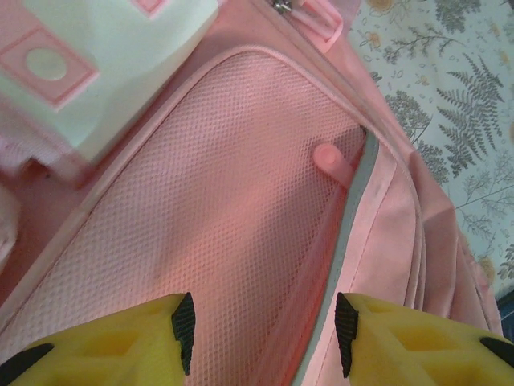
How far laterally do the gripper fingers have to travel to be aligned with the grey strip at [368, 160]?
Right by 5.3 centimeters
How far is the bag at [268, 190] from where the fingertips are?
6.1 centimeters
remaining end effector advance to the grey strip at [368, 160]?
8.1 centimeters
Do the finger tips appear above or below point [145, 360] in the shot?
Above
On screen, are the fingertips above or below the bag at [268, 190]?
Below
